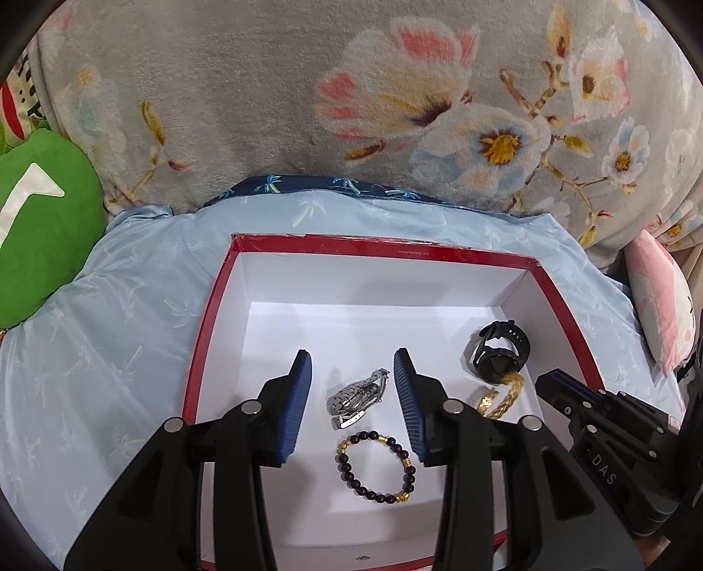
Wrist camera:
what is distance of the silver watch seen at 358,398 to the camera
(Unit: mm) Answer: 214 mm
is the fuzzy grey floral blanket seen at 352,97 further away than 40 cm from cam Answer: No
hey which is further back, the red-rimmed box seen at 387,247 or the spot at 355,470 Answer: The red-rimmed box seen at 387,247
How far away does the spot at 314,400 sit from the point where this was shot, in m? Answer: 0.217 m
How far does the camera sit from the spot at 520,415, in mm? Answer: 222 mm
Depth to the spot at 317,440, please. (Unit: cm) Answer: 19.3 cm
